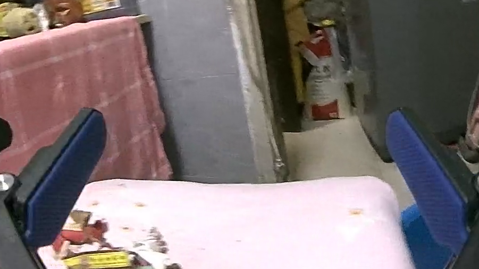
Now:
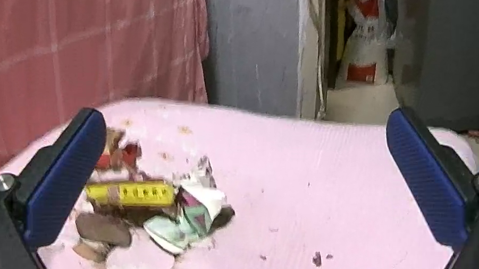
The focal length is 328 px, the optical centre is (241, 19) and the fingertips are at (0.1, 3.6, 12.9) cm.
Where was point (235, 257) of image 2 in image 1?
out of view
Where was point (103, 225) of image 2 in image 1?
out of view
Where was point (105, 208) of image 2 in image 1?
out of view
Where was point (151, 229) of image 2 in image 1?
out of view
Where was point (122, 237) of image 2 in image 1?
out of view
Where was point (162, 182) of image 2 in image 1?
[121, 250]
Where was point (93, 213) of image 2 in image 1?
out of view
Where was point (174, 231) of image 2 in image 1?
out of view
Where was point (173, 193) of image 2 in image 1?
[130, 258]
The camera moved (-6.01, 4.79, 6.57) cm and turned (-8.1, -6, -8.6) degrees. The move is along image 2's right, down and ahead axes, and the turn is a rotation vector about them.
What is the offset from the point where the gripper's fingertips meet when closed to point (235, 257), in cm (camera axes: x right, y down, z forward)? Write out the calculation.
Match in image 1: out of view, so can't triangulate
Estimated depth ~ 17.2 cm
Right of the camera ~ -0.4 cm
Down from the camera ~ 15.6 cm
Offset = (right, down, depth) - fingertips = (-0.4, 15.6, 17.2) - (0.1, 3.6, 12.9) = (-0.5, 12.0, 4.3) cm
Would the fingertips close on that exact spot? no
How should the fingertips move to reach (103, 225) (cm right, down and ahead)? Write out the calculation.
Match in image 1: out of view, so can't triangulate
Estimated depth ~ 18.0 cm
Right of the camera ~ -9.6 cm
Down from the camera ~ 14.4 cm
Offset = (right, down, depth) - fingertips = (-9.6, 14.4, 18.0) - (0.1, 3.6, 12.9) = (-9.7, 10.8, 5.1) cm
Would the fingertips close on that exact spot? no
